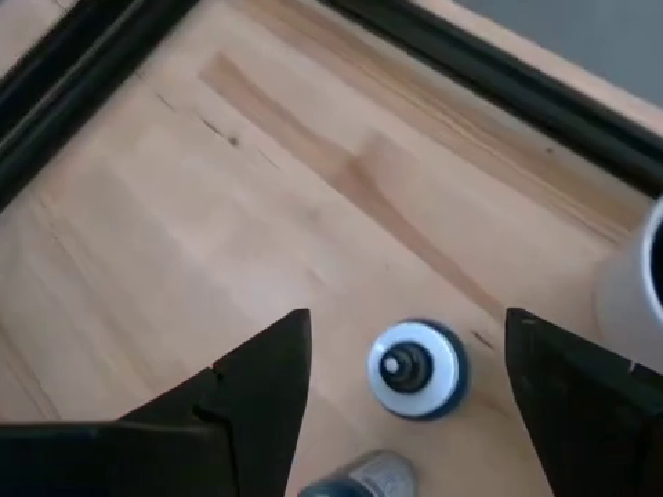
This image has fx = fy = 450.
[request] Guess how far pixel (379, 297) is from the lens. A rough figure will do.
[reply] It's 24 cm away.
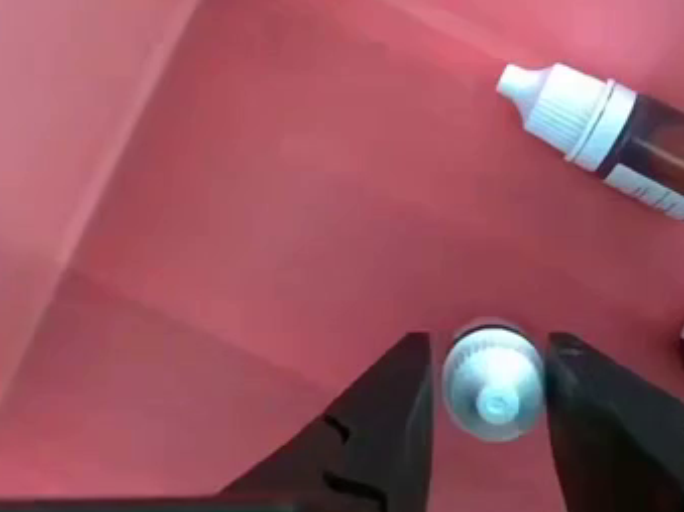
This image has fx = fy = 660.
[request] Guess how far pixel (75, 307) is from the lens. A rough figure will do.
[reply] It's 15 cm away.
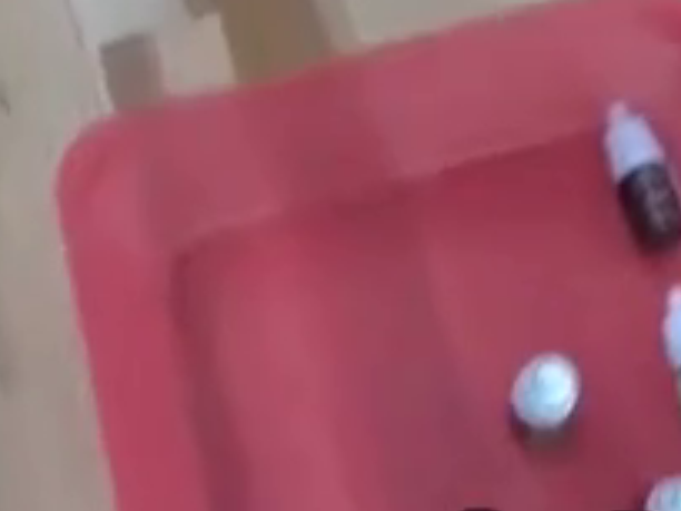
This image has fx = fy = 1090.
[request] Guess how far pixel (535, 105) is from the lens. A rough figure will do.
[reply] It's 35 cm away.
